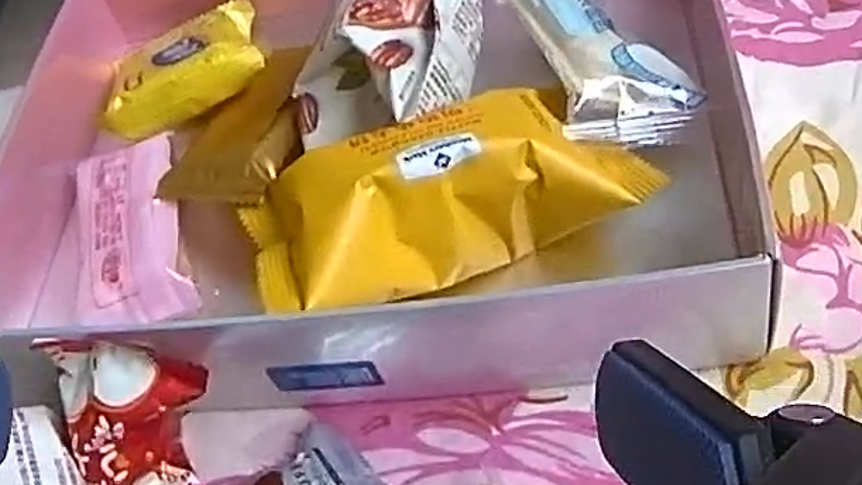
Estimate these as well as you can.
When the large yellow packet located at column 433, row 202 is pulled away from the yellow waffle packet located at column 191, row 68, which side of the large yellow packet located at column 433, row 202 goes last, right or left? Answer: Left
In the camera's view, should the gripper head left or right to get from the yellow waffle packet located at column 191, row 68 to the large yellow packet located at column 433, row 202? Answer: Right
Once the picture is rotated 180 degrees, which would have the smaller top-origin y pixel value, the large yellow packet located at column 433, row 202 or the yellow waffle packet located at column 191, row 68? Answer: The large yellow packet
